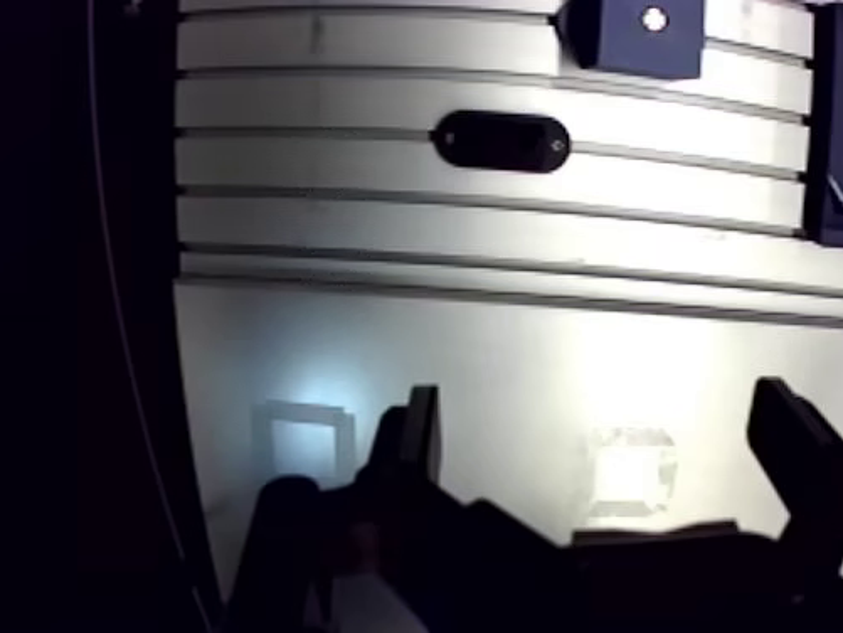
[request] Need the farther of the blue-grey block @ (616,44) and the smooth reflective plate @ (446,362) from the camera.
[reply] The smooth reflective plate, by depth.
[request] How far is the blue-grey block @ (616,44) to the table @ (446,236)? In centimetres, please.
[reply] I get 20.4 centimetres.
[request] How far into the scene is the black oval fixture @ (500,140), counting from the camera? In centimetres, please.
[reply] Approximately 47.7 centimetres.
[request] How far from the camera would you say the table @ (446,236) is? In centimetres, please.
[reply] Its depth is about 51.7 centimetres.
